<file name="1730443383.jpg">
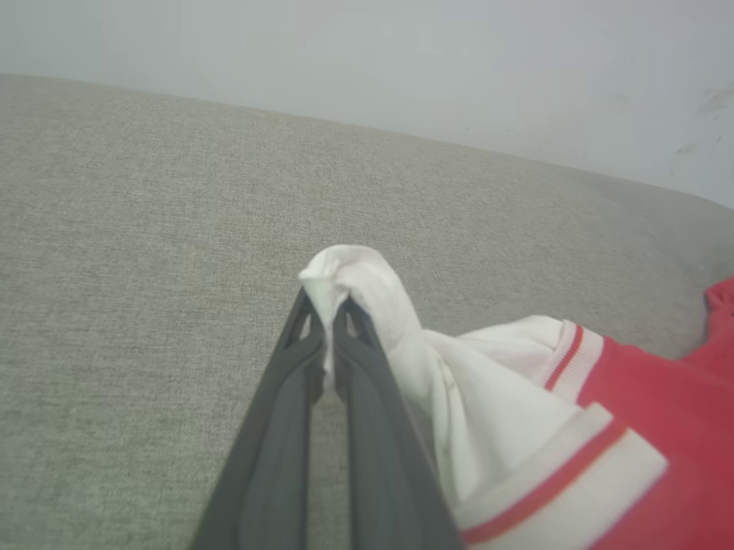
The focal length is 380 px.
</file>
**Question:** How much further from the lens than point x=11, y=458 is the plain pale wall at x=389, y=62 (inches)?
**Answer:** 15.5 inches

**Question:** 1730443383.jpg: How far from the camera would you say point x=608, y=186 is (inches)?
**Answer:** 16.0 inches

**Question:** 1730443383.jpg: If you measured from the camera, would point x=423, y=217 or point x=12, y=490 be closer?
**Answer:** point x=12, y=490

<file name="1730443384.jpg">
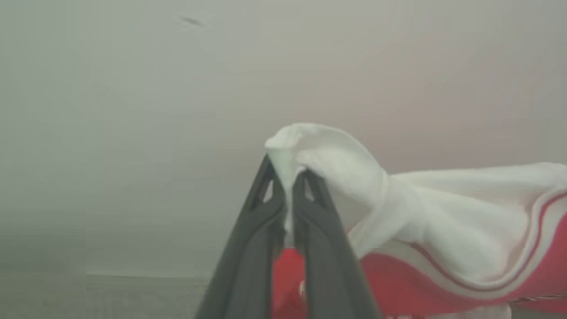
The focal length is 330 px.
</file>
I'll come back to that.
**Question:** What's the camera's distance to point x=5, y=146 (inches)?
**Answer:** 12.3 inches

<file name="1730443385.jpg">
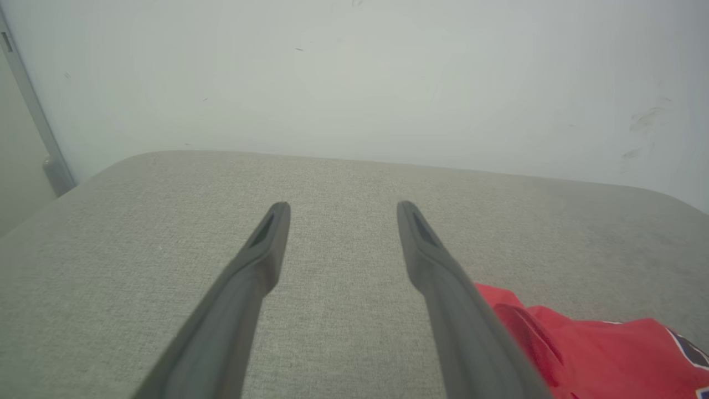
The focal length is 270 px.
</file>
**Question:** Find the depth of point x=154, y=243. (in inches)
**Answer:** 10.5 inches

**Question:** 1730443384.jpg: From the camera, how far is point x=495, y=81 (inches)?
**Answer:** 12.0 inches

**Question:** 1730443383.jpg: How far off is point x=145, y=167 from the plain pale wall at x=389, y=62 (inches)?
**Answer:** 15.5 inches

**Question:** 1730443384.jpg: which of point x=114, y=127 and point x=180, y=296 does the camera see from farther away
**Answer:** point x=114, y=127

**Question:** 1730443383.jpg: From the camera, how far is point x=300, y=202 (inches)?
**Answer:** 9.4 inches

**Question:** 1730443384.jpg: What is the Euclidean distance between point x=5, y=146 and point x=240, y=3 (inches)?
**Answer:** 10.1 inches

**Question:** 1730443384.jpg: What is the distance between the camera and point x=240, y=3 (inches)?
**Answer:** 10.7 inches

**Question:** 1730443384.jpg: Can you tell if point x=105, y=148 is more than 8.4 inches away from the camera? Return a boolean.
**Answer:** true

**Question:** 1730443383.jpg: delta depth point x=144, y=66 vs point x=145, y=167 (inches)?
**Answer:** 8.8 inches

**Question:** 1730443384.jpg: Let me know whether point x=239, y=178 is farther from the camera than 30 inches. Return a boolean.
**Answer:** false

